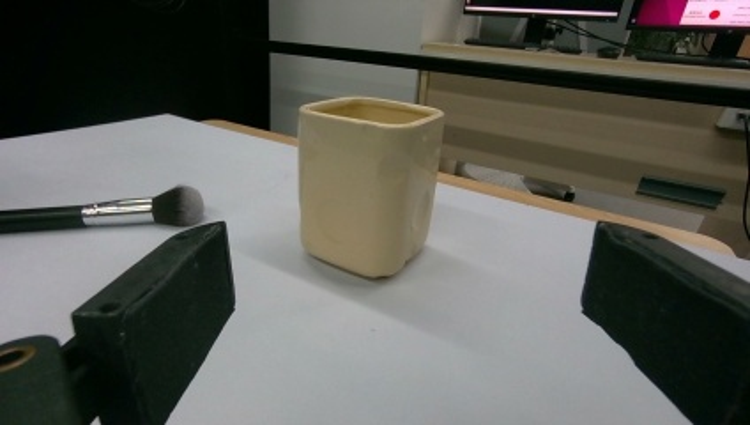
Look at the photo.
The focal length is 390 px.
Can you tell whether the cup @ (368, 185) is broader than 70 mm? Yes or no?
Yes.
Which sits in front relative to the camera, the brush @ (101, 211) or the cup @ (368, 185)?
cup
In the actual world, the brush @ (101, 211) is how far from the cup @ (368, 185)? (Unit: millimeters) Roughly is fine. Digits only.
227
